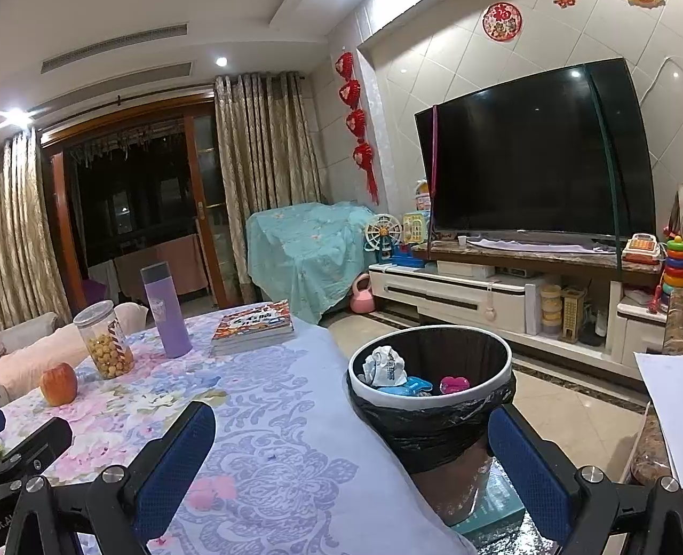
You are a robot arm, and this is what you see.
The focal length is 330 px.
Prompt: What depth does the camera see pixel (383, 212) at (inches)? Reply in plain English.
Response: Pixel (383, 212) appears at a camera distance of 92 in.

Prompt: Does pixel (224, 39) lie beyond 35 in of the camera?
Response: yes

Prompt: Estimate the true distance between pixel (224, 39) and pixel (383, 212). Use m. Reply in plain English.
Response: The estimated distance from pixel (383, 212) to pixel (224, 39) is 1.88 m.

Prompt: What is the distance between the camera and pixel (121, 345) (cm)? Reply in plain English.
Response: Relative to the camera, pixel (121, 345) sits at a depth of 57 cm.

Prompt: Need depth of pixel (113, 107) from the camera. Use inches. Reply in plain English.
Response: Pixel (113, 107) appears at a camera distance of 84 in.

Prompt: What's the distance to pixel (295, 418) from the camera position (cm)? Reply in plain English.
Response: Pixel (295, 418) sits 34 cm from the camera.

